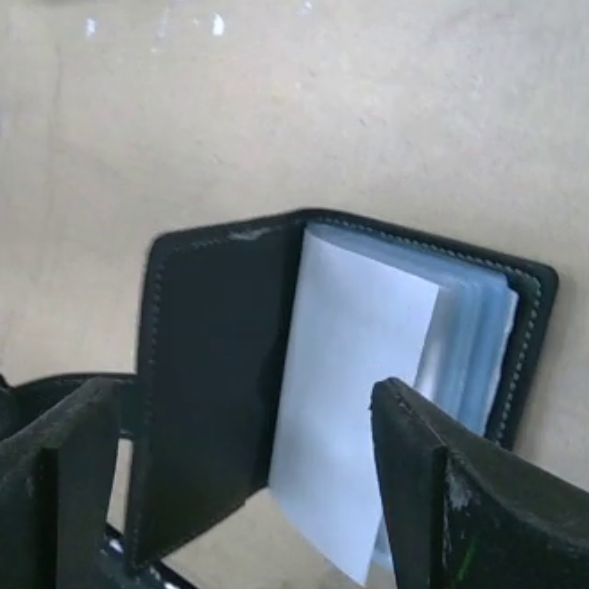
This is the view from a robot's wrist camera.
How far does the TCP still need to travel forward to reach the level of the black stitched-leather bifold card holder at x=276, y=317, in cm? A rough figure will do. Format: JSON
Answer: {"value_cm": 6}
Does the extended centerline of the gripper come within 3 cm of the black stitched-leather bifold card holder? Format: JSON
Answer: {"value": false}
